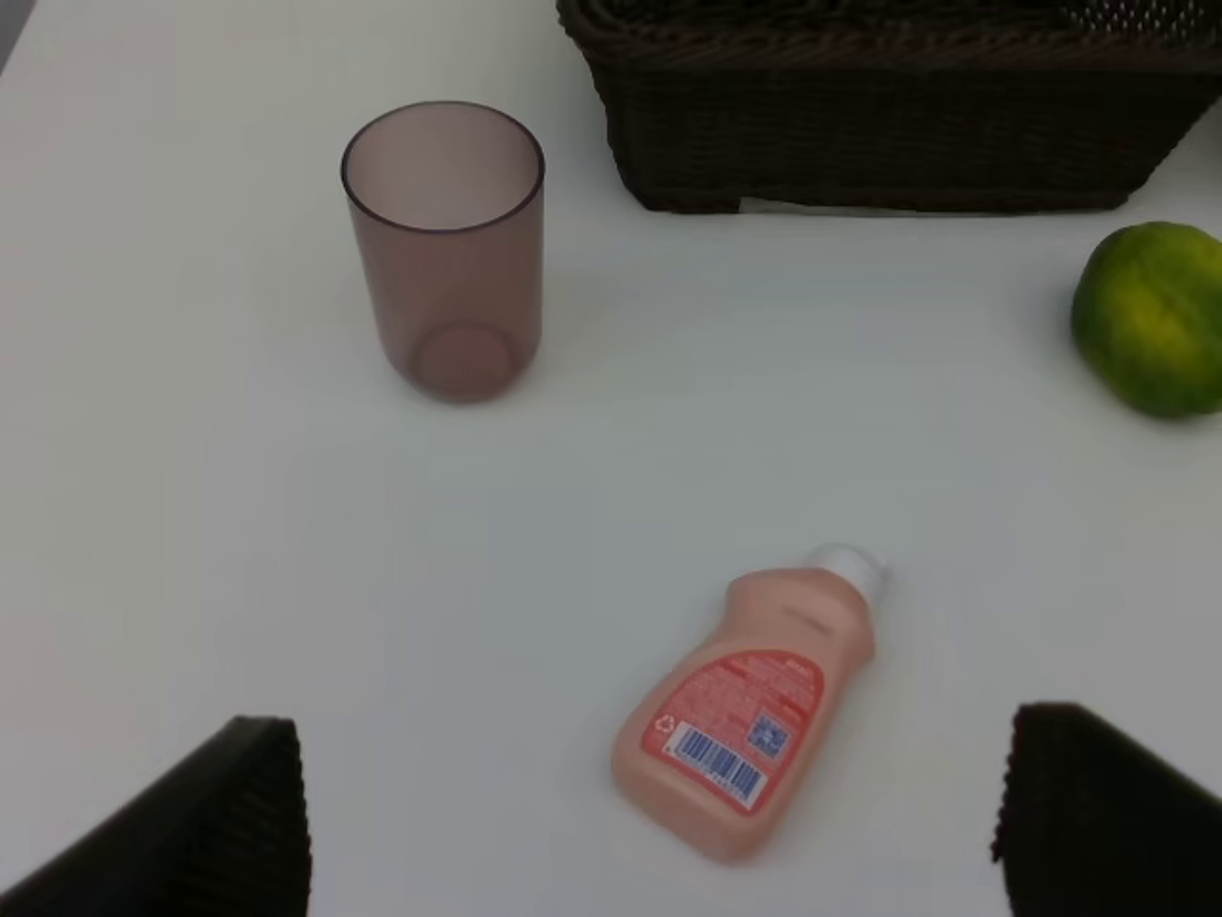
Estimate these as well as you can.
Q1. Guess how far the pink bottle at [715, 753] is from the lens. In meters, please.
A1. 0.354

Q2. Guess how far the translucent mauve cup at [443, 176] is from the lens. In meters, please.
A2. 0.437

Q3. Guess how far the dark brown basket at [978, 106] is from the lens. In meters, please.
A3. 0.473

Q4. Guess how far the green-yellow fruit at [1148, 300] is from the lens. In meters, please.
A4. 0.450

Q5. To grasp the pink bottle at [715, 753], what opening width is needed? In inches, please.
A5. 1.8

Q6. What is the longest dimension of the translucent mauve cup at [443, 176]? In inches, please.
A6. 4.4

